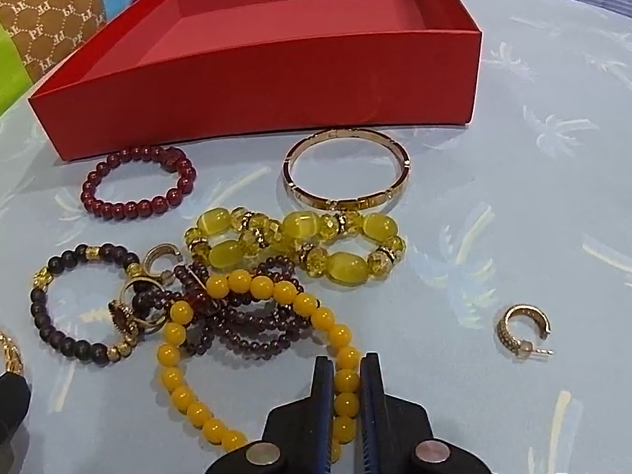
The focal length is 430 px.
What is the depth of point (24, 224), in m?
0.188
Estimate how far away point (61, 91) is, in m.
0.173
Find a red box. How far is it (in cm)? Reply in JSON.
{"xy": [343, 37], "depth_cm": 16.2}
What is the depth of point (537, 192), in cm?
17.1
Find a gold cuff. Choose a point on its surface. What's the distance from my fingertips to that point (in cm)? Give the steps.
Where the fingertips would meet: pixel (351, 383), depth ~ 12.9 cm
Gold cuff: pixel (366, 202), depth ~ 16.1 cm
Ahead = object depth - fingertip depth = 16.1 - 12.9 = 3.2 cm
Right of the fingertips ~ 0.6 cm
Down from the fingertips ~ -6.1 cm
Total distance = sqrt(ahead**2 + right**2 + down**2) = sqrt(3.2**2 + 0.6**2 + (-6.1)**2) = 6.9 cm
